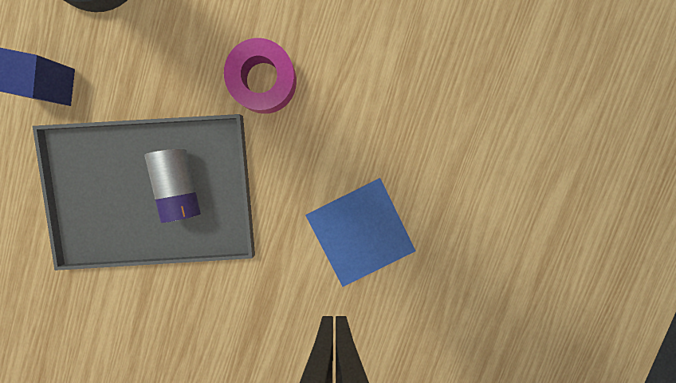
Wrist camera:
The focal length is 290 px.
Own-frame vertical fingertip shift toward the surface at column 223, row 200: up
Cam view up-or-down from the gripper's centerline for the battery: up
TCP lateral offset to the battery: 0.138 m to the left
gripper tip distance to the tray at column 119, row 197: 0.264 m
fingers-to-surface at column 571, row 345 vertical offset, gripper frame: 0.115 m down
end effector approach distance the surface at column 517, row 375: 0.160 m
